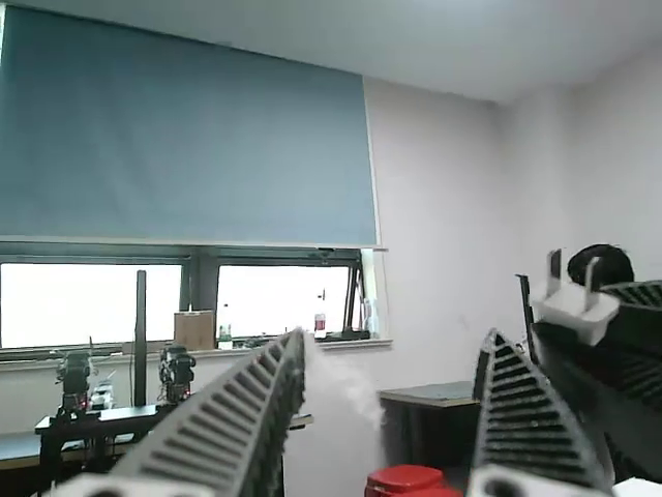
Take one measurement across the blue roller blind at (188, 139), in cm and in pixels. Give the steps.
Actual size ≈ 84.0 cm
Edges: (185, 241), (191, 41)
Size in the image = sqrt((191 - 185)^2 + (241 - 41)^2) = 200 px
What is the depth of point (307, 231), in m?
2.00
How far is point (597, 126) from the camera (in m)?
2.34
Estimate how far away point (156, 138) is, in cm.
181.7
